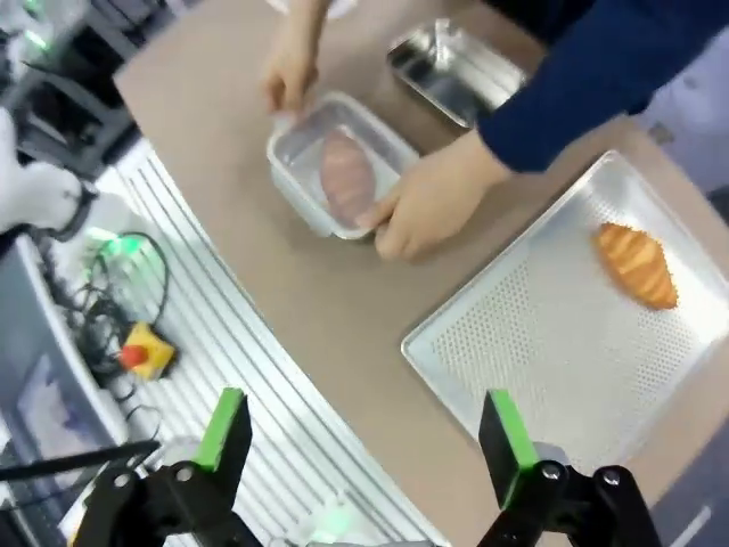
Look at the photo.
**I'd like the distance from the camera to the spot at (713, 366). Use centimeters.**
~41.3cm

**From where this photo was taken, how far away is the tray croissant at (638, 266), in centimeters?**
~42.1cm

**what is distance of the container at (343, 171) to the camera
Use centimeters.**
~50.6cm

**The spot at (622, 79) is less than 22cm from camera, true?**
no

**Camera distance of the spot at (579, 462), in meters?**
~0.429m

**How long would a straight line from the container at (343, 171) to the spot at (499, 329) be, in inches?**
~10.8in

